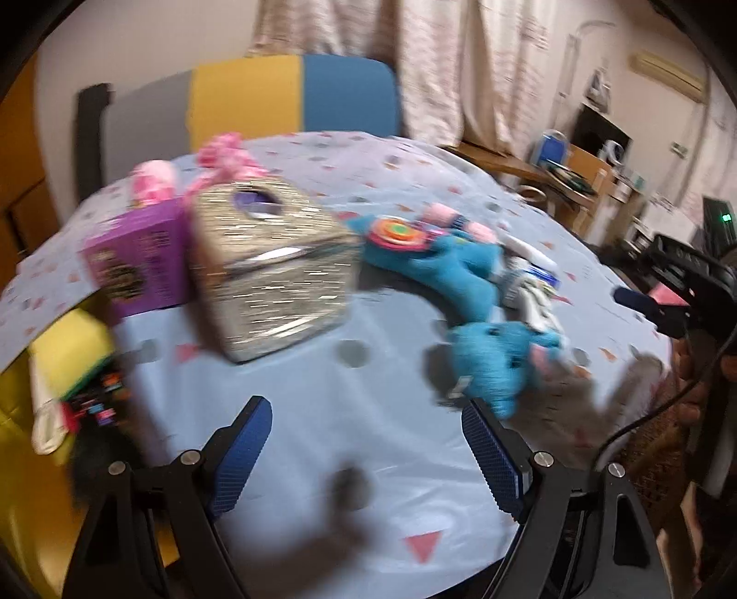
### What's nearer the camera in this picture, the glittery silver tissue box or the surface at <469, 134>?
the glittery silver tissue box

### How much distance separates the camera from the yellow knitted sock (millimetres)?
I can't answer that: there isn't a yellow knitted sock in the photo.

